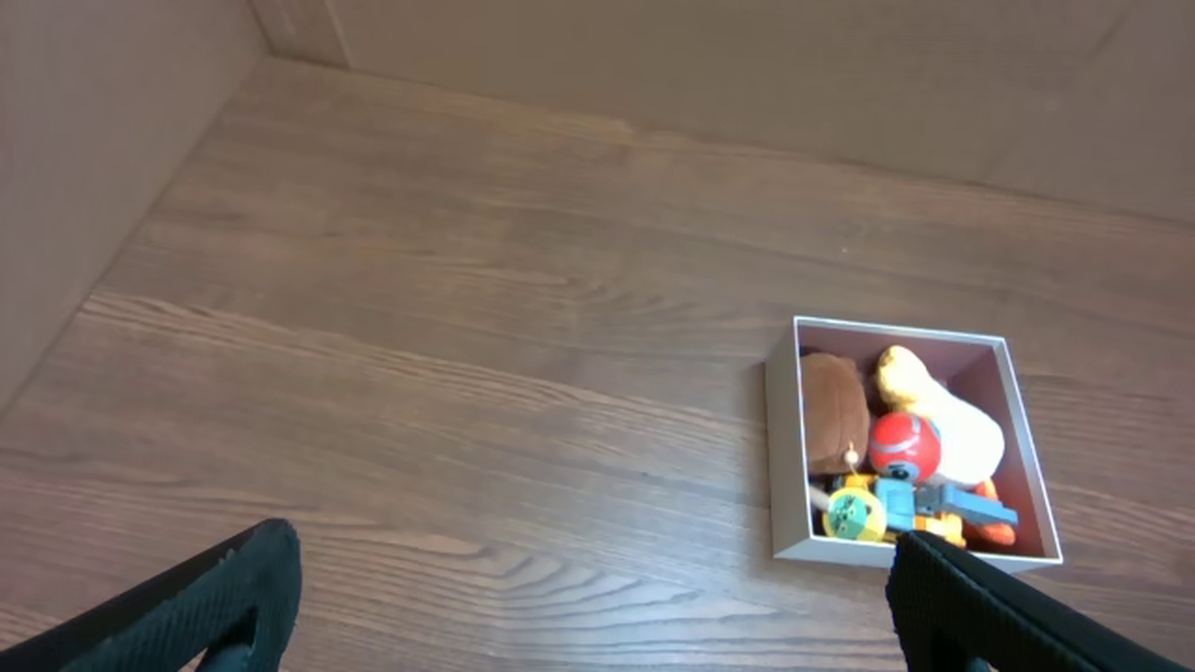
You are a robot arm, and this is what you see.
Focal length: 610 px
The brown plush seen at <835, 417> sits 50cm from the camera.
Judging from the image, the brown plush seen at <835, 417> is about 10cm long.
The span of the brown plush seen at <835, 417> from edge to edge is 5cm.
